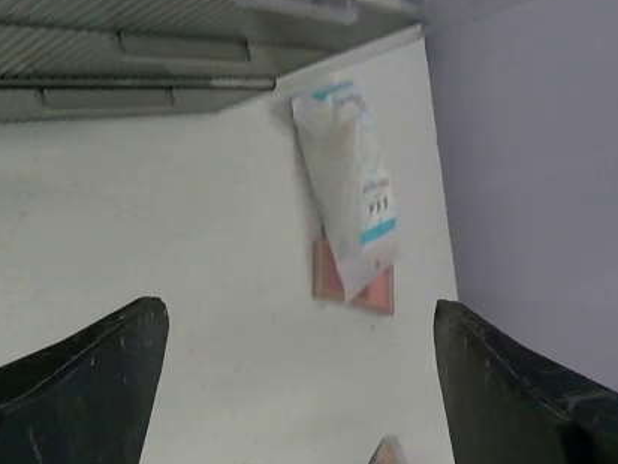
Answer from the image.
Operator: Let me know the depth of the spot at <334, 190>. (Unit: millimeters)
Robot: 443 millimeters
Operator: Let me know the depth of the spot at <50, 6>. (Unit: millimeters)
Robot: 162 millimeters
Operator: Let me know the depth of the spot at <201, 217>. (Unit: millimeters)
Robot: 365 millimeters
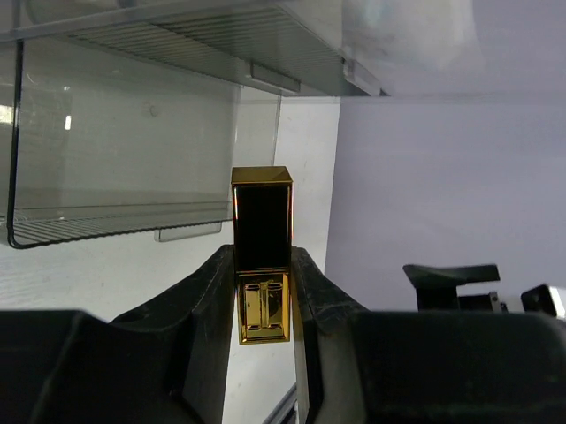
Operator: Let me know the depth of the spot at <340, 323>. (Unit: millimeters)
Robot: 43 millimeters
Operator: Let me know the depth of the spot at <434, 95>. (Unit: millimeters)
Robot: 695 millimeters
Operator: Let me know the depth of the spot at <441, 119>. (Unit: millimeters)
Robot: 692 millimeters
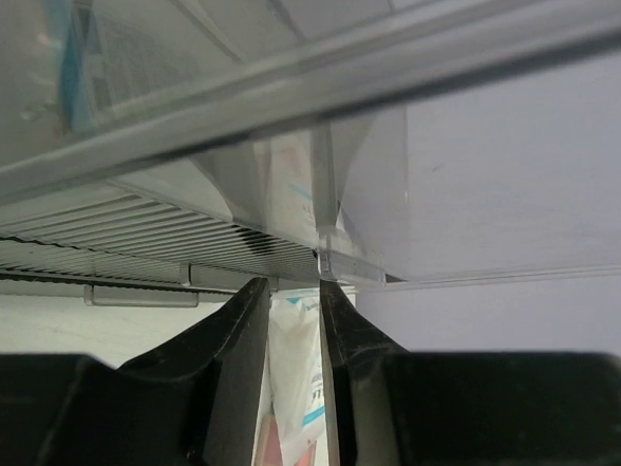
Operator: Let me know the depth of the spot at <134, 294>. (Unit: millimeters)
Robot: 190 millimeters
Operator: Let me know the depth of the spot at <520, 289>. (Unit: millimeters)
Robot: 654 millimeters
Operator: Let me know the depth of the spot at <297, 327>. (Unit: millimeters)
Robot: 392 millimeters
